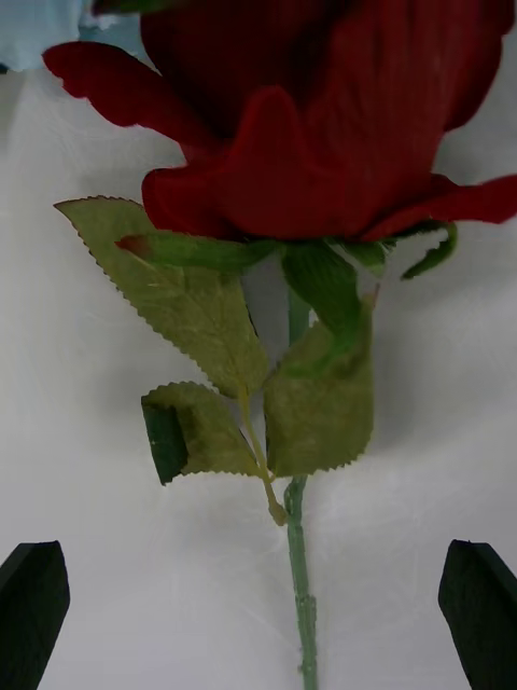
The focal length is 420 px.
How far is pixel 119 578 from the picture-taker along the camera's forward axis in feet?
0.537

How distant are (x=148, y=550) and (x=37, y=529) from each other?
45 millimetres

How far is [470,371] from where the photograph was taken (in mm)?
128

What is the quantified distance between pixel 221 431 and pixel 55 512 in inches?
3.39

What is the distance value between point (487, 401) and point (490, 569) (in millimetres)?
56

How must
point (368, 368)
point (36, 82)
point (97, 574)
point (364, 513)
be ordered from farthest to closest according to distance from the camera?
point (97, 574)
point (364, 513)
point (36, 82)
point (368, 368)

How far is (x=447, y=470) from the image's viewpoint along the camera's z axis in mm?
137

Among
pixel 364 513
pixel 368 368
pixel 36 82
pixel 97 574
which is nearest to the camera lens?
pixel 368 368

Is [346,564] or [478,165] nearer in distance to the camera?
[478,165]

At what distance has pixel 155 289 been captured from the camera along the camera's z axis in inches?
4.92

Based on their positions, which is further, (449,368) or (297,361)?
(449,368)

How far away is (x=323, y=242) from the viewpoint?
0.089m

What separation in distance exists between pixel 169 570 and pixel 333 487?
0.237 feet

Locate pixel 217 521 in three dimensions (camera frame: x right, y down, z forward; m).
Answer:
(-0.014, 0.064, 0.152)

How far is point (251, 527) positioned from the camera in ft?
0.495

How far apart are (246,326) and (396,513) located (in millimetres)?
86

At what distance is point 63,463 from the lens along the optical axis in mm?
153

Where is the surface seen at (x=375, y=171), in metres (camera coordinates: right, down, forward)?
(0.020, -0.029, 0.071)

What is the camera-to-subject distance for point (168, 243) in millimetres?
92

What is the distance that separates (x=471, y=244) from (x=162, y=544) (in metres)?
0.146

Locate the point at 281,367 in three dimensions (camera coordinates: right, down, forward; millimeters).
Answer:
(7, 6, 111)

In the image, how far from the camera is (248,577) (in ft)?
0.514

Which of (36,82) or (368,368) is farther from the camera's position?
(36,82)
